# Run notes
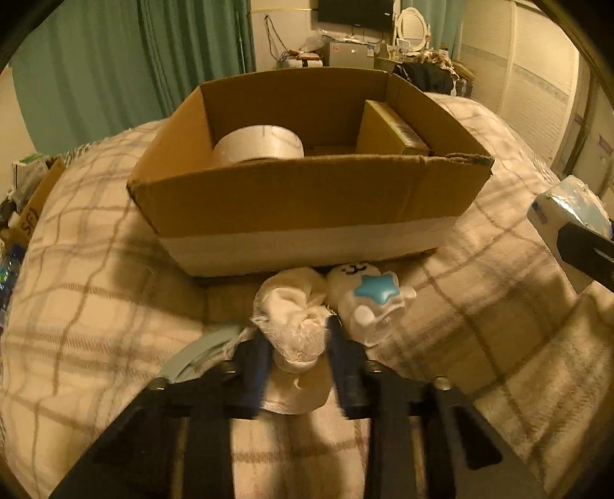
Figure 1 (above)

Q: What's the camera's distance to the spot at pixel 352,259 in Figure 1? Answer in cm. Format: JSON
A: {"value_cm": 16.0}
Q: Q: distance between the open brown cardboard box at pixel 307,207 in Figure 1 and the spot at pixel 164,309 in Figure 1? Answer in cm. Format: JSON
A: {"value_cm": 11.6}
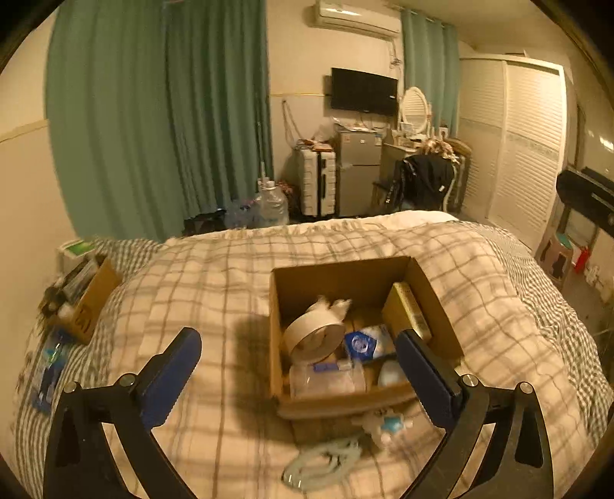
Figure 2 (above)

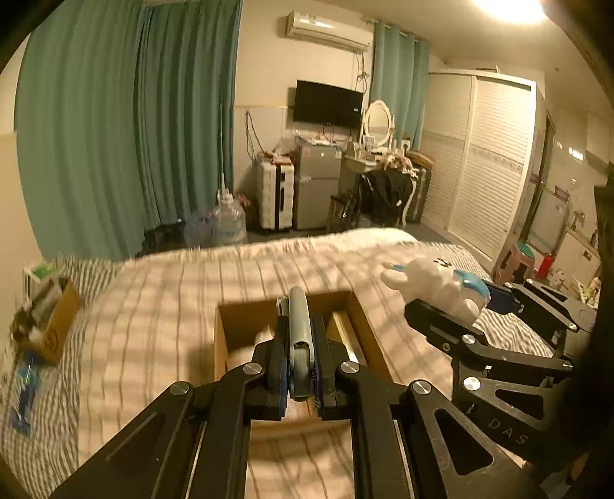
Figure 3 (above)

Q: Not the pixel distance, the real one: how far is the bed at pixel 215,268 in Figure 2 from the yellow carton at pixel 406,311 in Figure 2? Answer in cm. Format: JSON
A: {"value_cm": 35.4}
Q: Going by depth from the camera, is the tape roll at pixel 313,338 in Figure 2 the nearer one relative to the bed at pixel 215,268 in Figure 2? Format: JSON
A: {"value": true}
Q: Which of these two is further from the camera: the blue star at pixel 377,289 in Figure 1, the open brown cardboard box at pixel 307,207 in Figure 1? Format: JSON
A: {"value": "blue star"}
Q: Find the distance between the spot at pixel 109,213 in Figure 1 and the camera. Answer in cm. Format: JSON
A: {"value_cm": 17.0}
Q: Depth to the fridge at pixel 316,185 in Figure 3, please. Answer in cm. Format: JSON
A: {"value_cm": 203.4}
